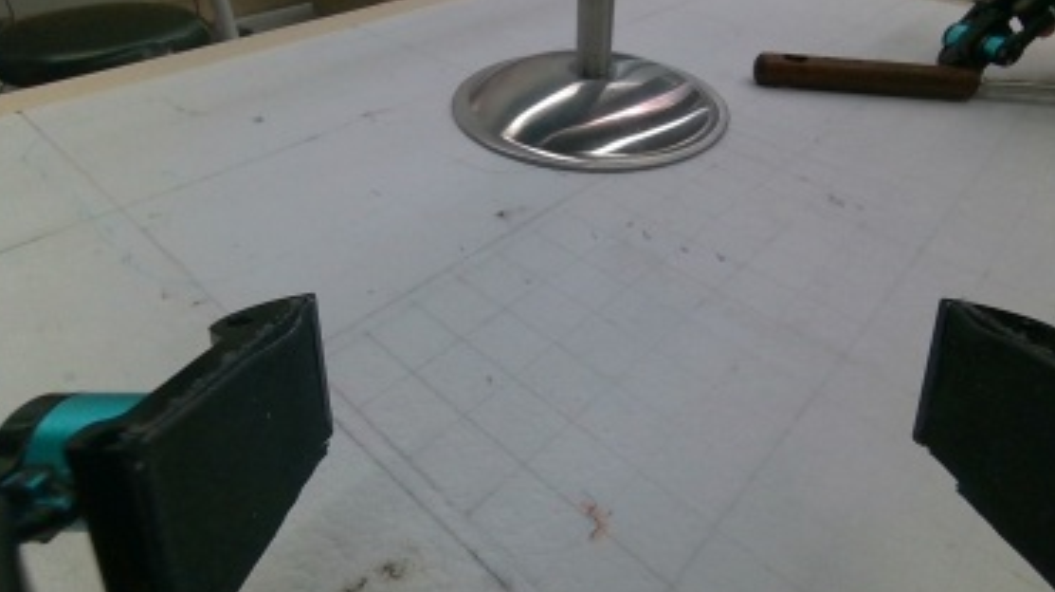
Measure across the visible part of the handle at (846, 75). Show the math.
Physical size ≈ 13.3 cm
Edge pixels: (754, 68), (978, 85)
Size in the image = √((978 - 754)² + (85 - 68)²) = 225 px
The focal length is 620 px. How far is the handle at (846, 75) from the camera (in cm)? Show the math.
Depth = focal length × physical size / size in the image = 620 × 13.3 / 225 = 36.6 cm
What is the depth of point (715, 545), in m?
0.148
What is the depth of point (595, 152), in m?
0.293
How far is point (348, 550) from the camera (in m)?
0.143
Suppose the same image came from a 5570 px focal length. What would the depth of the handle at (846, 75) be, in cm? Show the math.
Depth = focal length × physical size / size in the image = 5570 × 13.3 / 225 = 329.2 cm
